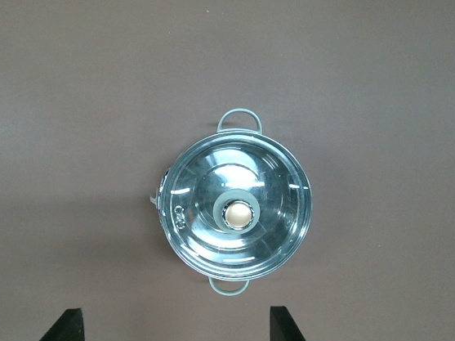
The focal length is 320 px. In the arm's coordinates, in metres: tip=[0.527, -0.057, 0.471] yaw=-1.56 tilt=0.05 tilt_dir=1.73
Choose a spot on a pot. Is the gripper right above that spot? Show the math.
Pot: pixel (237, 214)
Spot straight below the gripper: (201, 201)
Offset right in the picture ≈ 0.056 m
Offset up in the picture ≈ -0.002 m
Picture right, in the arm's axes = (cos(yaw), sin(yaw)) = (cos(-1.56), sin(-1.56)) = (0.011, -1.000)
Picture up, in the arm's axes = (-sin(yaw), cos(yaw)) = (1.000, 0.011)
Move = offset right × picture right + offset up × picture up = 0.056 × (0.011, -1.000) + (-0.002) × (1.000, 0.011) = (-0.001, -0.056) m
Goal = tip + move = (0.527, -0.057) + (-0.001, -0.056) = (0.526, -0.113) m
Distance to move = √((-0.001)² + (-0.056)²) = 0.056 m
Lined up (within 0.02 m)? 0.056 ≥ 0.02, so no
